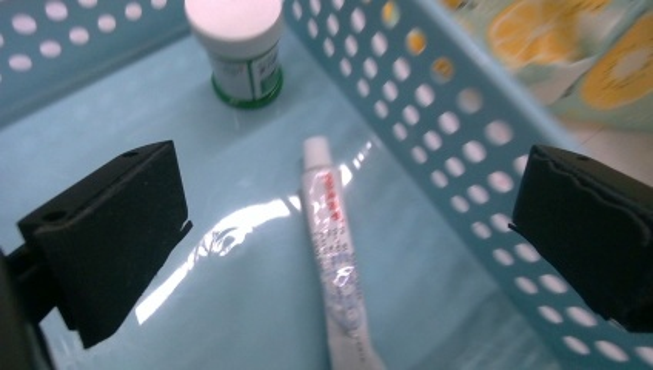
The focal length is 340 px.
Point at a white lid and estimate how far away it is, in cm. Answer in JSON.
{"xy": [236, 26], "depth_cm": 13.5}
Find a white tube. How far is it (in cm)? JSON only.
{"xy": [350, 343], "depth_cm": 13.4}
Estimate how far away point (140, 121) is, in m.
0.178
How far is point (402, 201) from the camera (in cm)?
17.5
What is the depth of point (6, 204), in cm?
16.3
